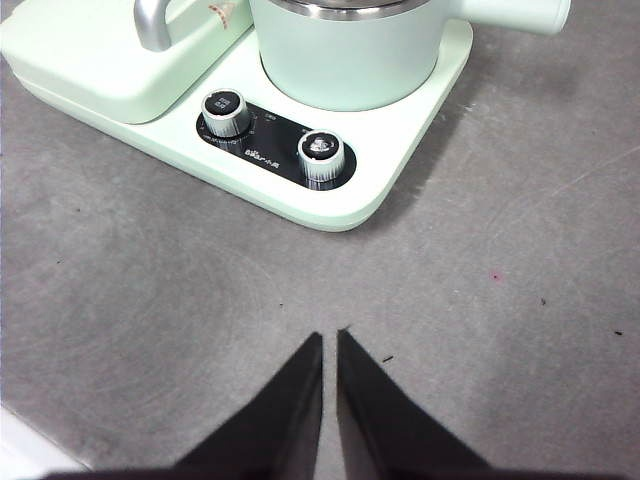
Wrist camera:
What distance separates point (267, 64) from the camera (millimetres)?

367

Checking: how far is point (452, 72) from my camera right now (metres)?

0.381

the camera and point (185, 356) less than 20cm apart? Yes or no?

no

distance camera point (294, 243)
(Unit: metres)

0.365

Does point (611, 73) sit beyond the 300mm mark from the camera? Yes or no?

yes

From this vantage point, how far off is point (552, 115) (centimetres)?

42.6

